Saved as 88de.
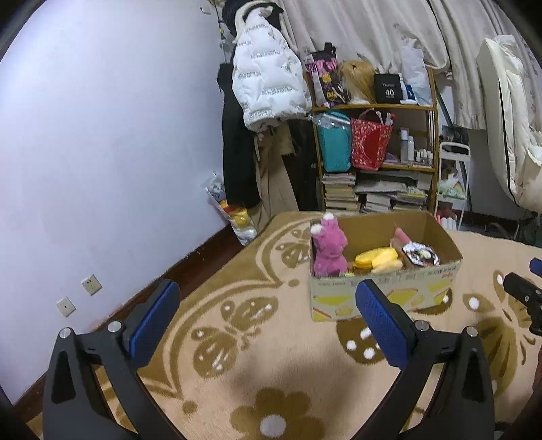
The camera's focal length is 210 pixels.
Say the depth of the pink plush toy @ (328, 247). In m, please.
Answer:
0.327
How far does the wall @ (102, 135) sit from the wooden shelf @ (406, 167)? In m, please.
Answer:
1.531
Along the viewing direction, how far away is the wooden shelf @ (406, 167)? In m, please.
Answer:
0.895
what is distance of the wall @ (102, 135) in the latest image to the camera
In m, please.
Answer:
0.697
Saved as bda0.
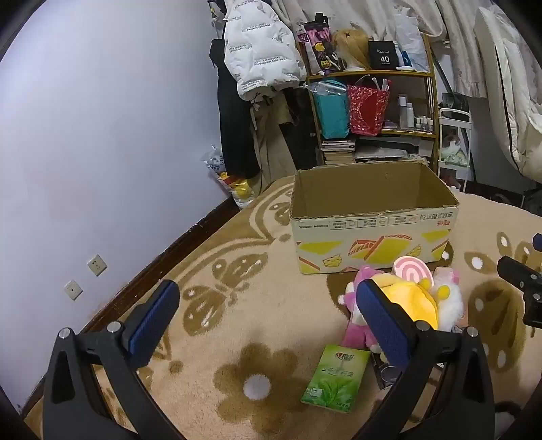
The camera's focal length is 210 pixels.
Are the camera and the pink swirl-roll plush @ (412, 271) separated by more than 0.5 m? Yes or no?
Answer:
No
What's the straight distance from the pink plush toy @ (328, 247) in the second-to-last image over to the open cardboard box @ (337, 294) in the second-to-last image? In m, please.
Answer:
0.087
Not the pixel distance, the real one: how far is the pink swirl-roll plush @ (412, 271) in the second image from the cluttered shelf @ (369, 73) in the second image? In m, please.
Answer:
0.999
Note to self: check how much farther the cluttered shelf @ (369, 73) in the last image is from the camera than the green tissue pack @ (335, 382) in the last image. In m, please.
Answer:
0.584
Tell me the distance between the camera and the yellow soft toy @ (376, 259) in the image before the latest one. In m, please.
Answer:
0.300
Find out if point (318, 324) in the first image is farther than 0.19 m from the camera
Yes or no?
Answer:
Yes
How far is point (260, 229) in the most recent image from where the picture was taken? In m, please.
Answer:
0.468
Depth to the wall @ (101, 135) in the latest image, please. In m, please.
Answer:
0.711
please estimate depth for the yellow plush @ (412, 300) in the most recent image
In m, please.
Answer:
0.158
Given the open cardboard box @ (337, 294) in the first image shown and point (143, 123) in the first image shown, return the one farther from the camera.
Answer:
point (143, 123) in the first image shown
